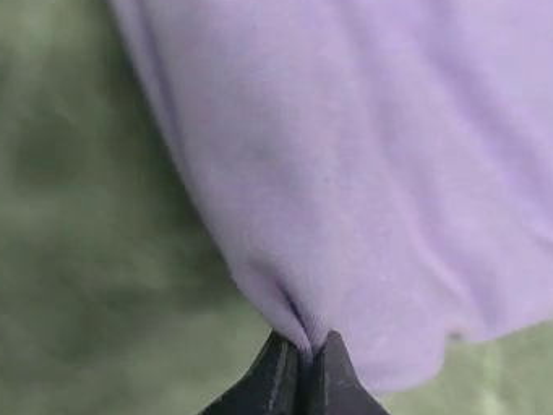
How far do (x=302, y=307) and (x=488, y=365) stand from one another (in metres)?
0.200

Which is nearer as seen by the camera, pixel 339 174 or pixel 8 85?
pixel 8 85

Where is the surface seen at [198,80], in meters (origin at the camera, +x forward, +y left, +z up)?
(0.165, 0.019, 0.032)

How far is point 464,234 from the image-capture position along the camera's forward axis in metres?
0.235

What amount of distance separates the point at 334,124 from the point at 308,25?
0.029 m

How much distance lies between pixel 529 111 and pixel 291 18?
0.122 metres

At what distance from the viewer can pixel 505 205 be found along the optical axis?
24.5 centimetres

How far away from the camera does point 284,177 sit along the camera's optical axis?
0.561ft

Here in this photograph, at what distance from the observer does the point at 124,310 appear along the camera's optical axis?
0.601ft

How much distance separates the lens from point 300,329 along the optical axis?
5.38 inches

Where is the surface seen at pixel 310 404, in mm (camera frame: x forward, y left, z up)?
(98, -5, -31)

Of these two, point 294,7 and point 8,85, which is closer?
point 8,85

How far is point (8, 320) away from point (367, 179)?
11.2 cm

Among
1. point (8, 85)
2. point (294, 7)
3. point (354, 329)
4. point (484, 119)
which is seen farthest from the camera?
point (484, 119)

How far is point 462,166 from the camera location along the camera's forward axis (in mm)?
233

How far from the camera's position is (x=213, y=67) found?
165 mm

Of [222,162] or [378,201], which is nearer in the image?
[222,162]

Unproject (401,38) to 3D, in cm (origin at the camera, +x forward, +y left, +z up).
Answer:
(21.3, -4.2, 5.6)

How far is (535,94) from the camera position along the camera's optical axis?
25.5 centimetres

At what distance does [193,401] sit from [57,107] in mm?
100

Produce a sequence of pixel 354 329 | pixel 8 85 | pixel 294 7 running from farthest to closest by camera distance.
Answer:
pixel 354 329
pixel 294 7
pixel 8 85

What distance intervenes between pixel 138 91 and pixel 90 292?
5.5 centimetres

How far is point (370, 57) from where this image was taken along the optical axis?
206mm
